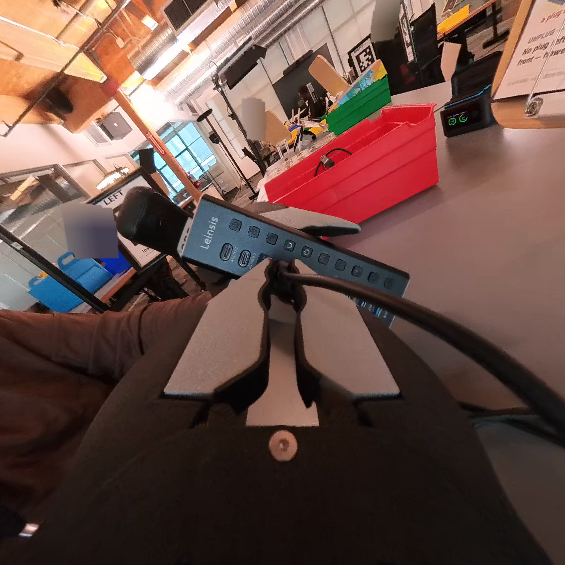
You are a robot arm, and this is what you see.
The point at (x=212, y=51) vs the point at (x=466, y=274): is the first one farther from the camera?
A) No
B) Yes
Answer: B
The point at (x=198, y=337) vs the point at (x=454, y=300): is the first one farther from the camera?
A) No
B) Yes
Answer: A
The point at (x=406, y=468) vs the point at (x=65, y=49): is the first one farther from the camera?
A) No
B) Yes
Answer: A
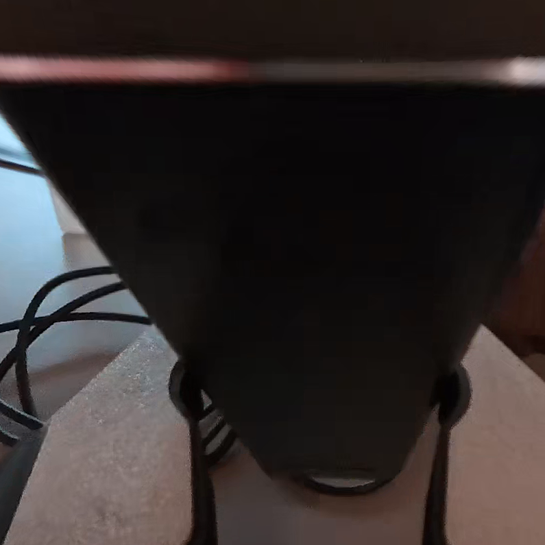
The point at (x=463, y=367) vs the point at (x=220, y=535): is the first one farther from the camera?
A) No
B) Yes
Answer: A
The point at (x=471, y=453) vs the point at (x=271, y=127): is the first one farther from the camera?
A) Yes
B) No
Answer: A
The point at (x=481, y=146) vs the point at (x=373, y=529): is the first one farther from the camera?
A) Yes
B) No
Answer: B
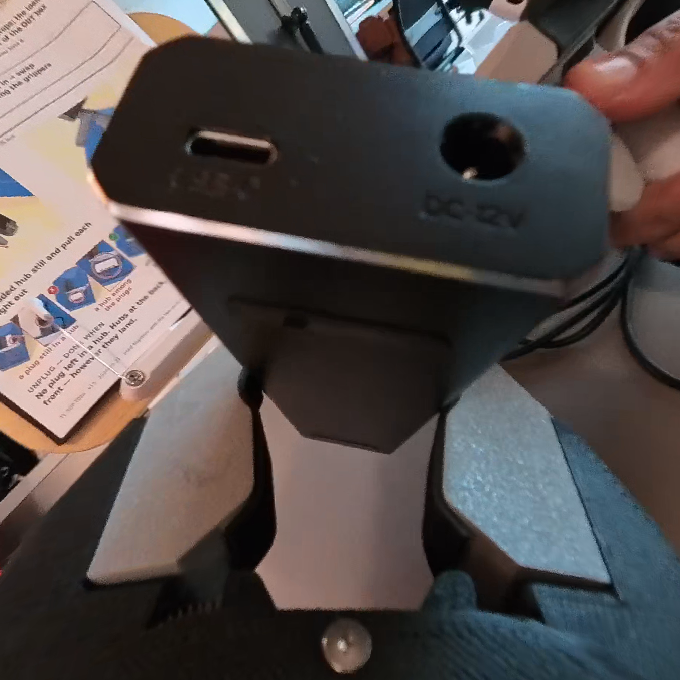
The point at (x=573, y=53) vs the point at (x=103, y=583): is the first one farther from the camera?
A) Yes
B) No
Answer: A
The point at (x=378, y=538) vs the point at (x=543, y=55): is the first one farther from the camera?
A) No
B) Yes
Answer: B
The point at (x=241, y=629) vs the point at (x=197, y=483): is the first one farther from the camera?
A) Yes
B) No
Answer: B
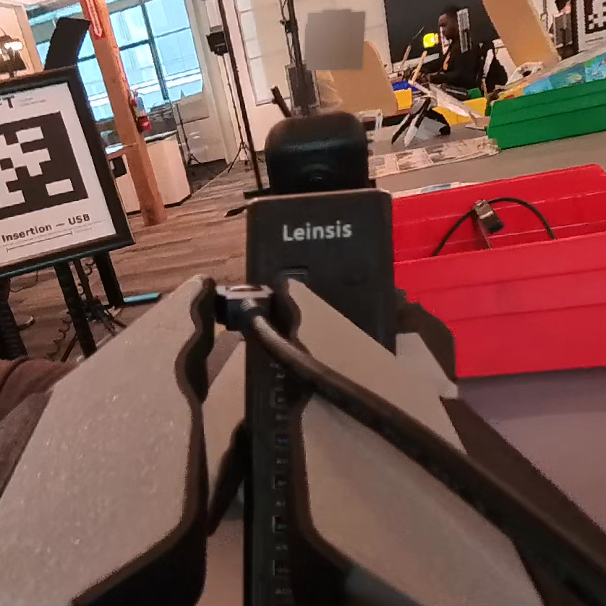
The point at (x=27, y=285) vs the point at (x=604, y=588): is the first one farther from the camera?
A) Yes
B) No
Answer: A
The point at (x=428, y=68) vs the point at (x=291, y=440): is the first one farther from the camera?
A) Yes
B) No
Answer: A
